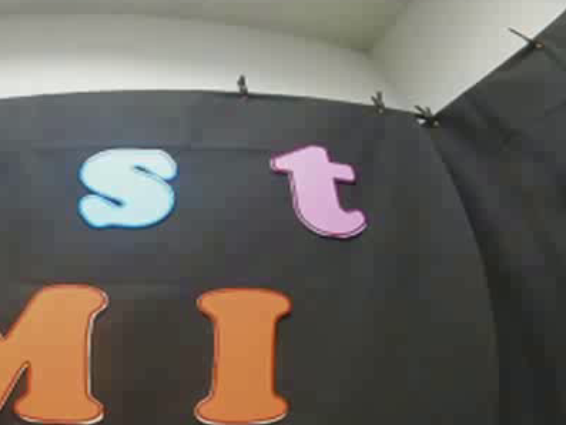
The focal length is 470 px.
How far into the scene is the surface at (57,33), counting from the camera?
The camera is 1.46 m from the surface at (57,33).

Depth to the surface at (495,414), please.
Maybe 0.80 m.

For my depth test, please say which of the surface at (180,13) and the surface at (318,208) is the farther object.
The surface at (180,13) lies farther out.

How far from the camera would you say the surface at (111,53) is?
That's 1.48 m.

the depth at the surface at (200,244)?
About 0.77 m.

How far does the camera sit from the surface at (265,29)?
It's roughly 1.88 m from the lens.

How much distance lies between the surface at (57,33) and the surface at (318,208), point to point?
That's roughly 1.25 m.

